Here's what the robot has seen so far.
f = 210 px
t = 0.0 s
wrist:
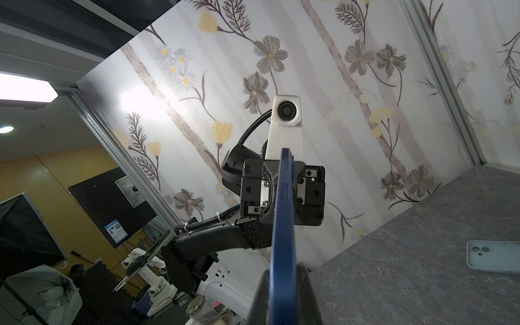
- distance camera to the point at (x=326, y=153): 29.4 inches.
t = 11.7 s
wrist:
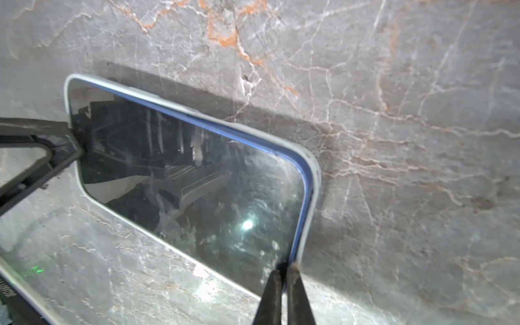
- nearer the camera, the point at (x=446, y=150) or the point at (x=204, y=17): The point at (x=446, y=150).
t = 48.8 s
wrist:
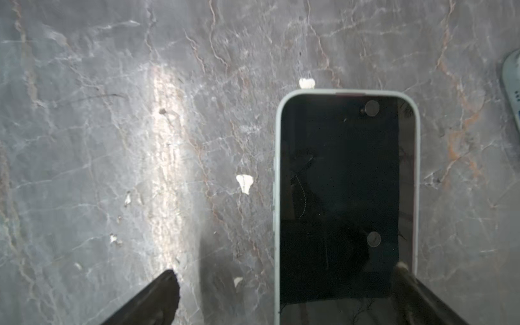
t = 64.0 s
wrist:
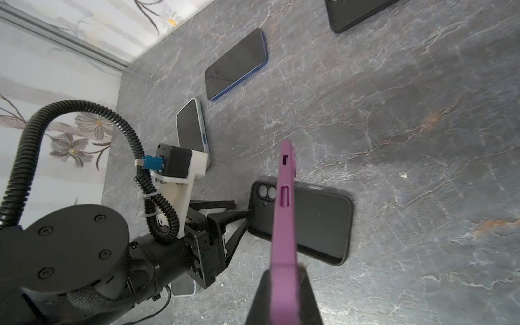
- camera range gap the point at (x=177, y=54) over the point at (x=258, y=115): 8.4 inches.
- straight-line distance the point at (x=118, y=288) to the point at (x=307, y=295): 7.0 inches.
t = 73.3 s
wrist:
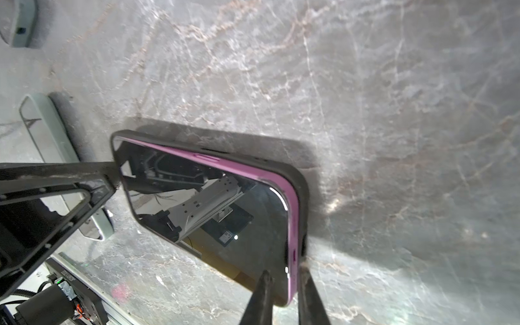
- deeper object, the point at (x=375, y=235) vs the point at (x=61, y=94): The point at (x=61, y=94).
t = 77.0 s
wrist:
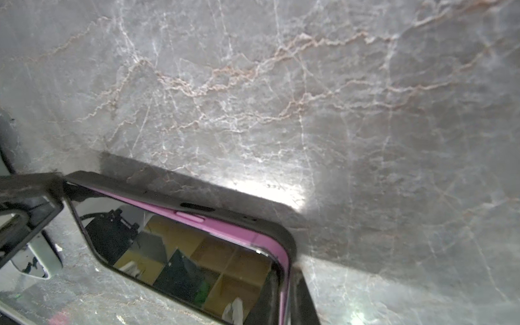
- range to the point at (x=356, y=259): 3.7 inches.
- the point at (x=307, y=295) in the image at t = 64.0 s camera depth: 3.0 inches.
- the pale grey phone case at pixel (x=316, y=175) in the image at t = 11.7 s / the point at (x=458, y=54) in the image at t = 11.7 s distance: 2.3 inches.
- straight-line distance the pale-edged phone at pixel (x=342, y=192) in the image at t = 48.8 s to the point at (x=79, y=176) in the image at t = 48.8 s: 5.2 inches.
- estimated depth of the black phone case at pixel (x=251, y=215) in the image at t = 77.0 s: 4.3 inches.
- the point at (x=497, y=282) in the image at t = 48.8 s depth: 4.6 inches.
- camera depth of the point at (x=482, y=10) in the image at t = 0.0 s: 18.5 inches.
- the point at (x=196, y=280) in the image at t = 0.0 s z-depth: 18.8 inches.
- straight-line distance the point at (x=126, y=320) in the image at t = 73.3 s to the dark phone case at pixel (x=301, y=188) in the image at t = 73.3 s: 15.4 inches.
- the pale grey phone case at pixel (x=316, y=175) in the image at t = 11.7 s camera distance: 3.4 inches.
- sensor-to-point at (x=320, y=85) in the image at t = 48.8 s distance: 4.6 inches.
